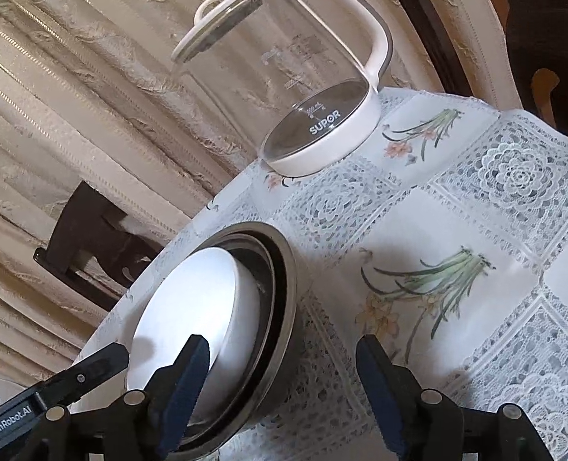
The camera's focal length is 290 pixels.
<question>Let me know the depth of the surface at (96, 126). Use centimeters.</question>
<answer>44</answer>
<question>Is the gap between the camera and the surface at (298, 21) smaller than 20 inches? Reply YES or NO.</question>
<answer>YES</answer>
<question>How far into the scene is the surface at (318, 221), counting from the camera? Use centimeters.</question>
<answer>24</answer>
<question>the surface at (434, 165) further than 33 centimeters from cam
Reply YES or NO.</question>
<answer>NO</answer>
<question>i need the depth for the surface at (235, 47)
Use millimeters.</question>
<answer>261</answer>
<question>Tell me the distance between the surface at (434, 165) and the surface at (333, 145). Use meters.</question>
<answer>0.10</answer>
